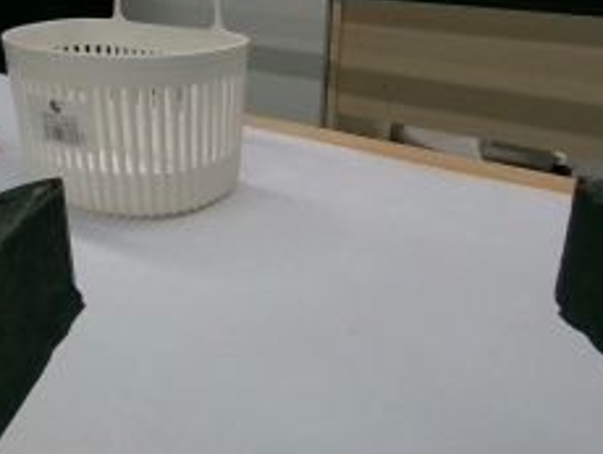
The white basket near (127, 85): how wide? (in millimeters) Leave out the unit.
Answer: 156
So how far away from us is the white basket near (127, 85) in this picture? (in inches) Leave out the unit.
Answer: 12.1
